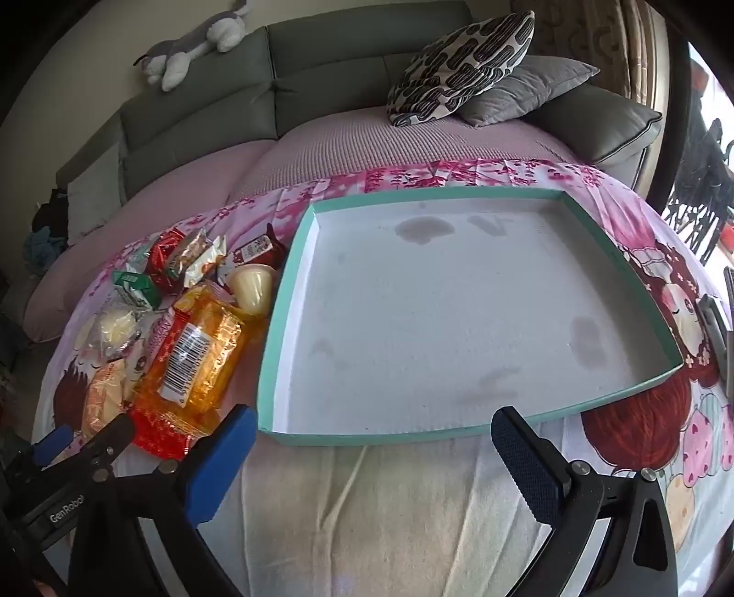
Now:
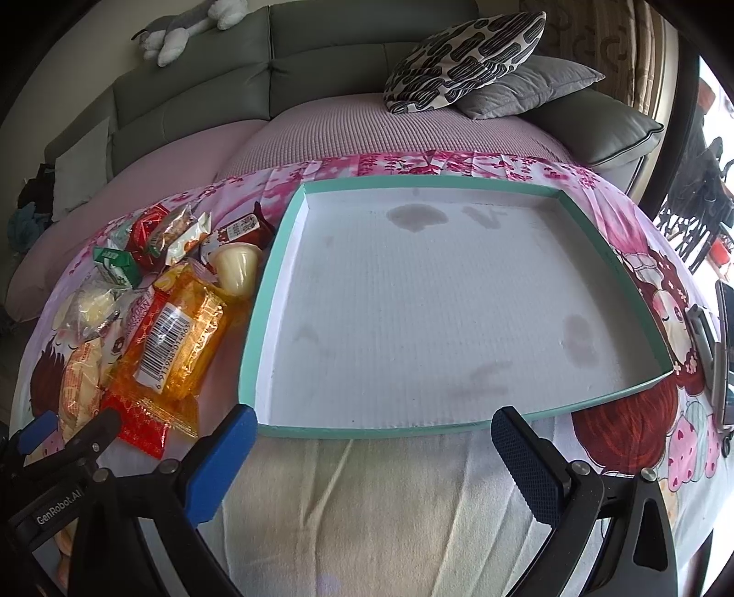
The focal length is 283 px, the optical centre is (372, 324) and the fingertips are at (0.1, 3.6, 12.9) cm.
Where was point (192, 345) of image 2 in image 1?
[212, 361]
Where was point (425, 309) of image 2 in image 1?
[435, 319]
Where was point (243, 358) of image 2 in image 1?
[261, 372]
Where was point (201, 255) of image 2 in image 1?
[218, 276]
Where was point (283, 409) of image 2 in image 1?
[300, 419]
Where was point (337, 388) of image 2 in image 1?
[352, 397]
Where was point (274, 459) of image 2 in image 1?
[293, 466]
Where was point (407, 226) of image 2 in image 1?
[415, 239]
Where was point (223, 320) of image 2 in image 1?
[241, 338]
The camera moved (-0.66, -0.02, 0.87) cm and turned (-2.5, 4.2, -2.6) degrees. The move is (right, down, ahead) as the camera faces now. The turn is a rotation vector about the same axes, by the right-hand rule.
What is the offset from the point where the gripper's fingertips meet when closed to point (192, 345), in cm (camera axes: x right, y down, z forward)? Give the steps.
Same point in image 1: (212, 361)
Lens distortion: too large to triangulate
Estimated depth ~ 14.8 cm
Right of the camera ~ -11.1 cm
Down from the camera ~ 1.3 cm
From the fingertips = (right, down, depth) - fingertips = (-11.1, 1.3, 14.8) - (0.1, 3.6, 12.9) = (-11.2, -2.3, 1.9) cm
Is that point where the fingertips would close? no
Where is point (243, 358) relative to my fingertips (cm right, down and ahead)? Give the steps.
Same point in image 1: (261, 372)
Lens distortion: small
Without the rotation = (261, 372) rotated by (2.5, -4.2, 2.6) degrees = (235, 355)
Disparity in x = 235 - 243 = -8 px, too small to triangulate
Estimated depth ~ 14.3 cm
Right of the camera ~ -7.1 cm
Down from the camera ~ 1.9 cm
From the fingertips = (right, down, depth) - fingertips = (-7.1, 1.9, 14.3) - (0.1, 3.6, 12.9) = (-7.2, -1.7, 1.4) cm
Is that point where the fingertips would close? no
